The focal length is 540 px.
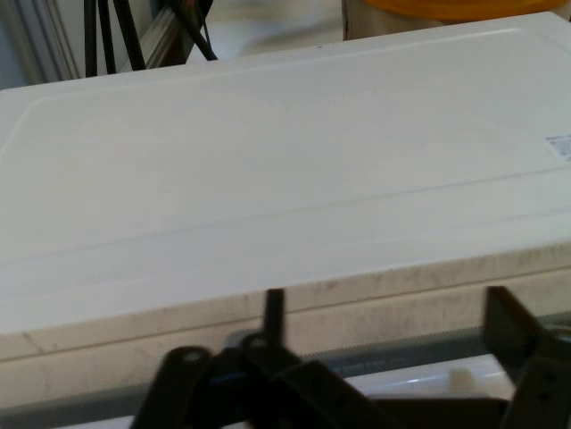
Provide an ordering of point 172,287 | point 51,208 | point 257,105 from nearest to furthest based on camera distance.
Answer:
1. point 172,287
2. point 51,208
3. point 257,105

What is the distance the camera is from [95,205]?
0.317 m

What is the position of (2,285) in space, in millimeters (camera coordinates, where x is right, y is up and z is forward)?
(-139, -35, 267)

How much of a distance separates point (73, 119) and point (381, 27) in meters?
0.504

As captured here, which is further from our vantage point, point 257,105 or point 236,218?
point 257,105

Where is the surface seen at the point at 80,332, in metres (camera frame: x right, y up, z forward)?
(-0.092, -0.054, 0.245)

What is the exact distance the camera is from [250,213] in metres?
0.295

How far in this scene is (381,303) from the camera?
258mm

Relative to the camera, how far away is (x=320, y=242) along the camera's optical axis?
269 mm

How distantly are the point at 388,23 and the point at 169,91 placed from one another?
43.1 centimetres

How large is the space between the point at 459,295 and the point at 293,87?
228 mm

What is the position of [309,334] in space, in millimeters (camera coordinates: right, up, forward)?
(11, -59, 262)

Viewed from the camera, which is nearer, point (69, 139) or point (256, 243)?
point (256, 243)

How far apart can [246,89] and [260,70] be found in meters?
0.039

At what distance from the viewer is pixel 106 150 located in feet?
1.217

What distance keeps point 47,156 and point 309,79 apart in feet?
0.666

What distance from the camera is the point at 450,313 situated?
266mm

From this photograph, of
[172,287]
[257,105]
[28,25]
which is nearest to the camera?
[172,287]

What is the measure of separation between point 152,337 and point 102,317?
24mm

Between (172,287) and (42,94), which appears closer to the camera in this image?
(172,287)

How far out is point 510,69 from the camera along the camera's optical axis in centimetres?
40.6

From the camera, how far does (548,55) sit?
1.374 feet

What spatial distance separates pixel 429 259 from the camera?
0.251 m
